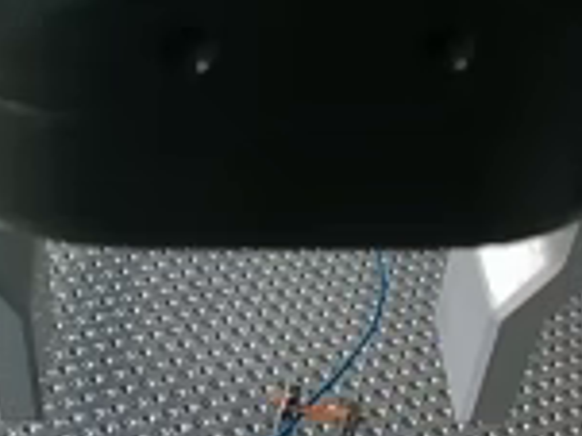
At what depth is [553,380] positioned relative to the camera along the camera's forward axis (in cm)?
80.1

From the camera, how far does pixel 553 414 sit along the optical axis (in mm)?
769

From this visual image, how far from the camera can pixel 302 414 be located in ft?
1.522

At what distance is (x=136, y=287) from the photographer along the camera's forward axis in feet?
2.589

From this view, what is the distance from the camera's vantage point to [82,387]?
68.7 centimetres

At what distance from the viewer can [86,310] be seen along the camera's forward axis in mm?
753

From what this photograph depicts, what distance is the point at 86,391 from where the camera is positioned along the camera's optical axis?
683 mm

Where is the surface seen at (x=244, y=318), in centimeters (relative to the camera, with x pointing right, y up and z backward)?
(-3.1, -6.7, -78.5)

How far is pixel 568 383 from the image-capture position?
0.802 metres

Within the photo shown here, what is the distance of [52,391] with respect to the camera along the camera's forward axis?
678 mm

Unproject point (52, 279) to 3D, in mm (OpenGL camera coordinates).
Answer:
(-160, -40, -773)

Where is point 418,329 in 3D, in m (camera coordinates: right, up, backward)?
(0.087, -0.077, -0.818)
